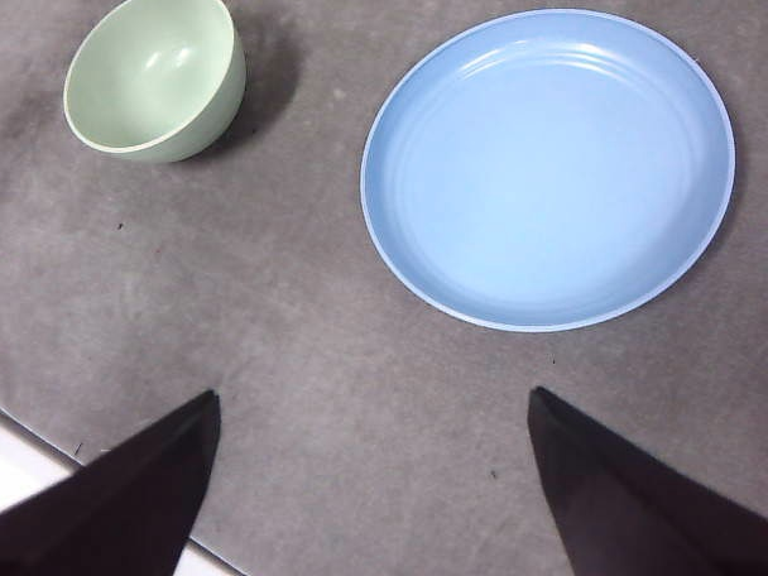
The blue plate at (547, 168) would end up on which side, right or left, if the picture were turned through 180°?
left
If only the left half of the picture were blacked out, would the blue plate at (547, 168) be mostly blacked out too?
no
